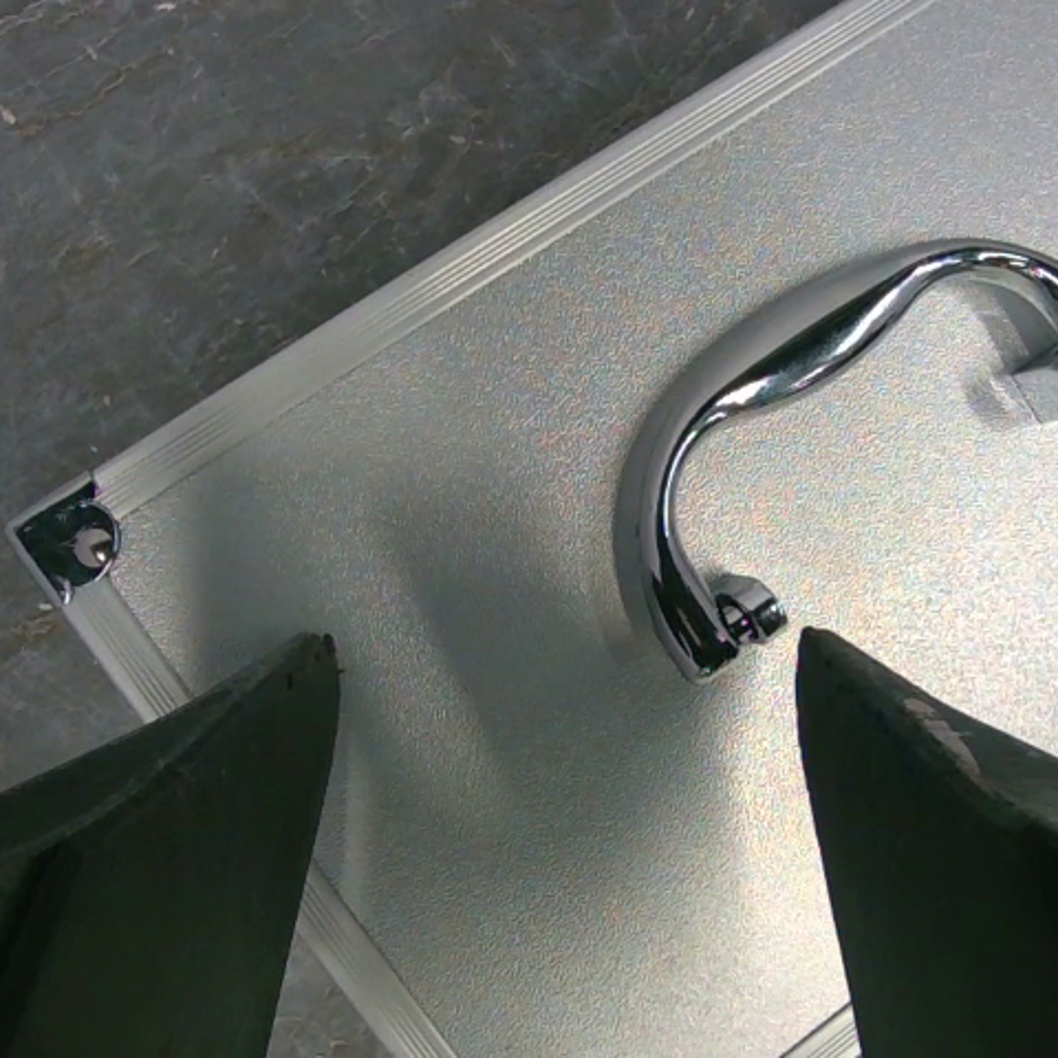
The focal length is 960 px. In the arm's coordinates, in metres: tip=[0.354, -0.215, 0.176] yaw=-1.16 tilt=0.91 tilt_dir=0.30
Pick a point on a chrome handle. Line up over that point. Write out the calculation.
Chrome handle: at (726, 616)
Spot straight below the gripper: (555, 645)
Offset right in the image ≈ 0.027 m
Offset up in the image ≈ 0.005 m
Image right, in the arm's axes = (cos(yaw), sin(yaw)) = (cos(-1.16), sin(-1.16)) = (0.399, -0.917)
Image up, in the arm's axes = (-sin(yaw), cos(yaw)) = (0.917, 0.399)
Move = offset right × image right + offset up × image up = 0.027 × (0.399, -0.917) + 0.005 × (0.917, 0.399) = (0.015, -0.023) m
Target = tip + move = (0.354, -0.215) + (0.015, -0.023) = (0.369, -0.238) m
Distance to move = √(0.015² + (-0.023)²) = 0.027 m
Already lined up (within 0.02 m)? 0.027 ≥ 0.02, so no
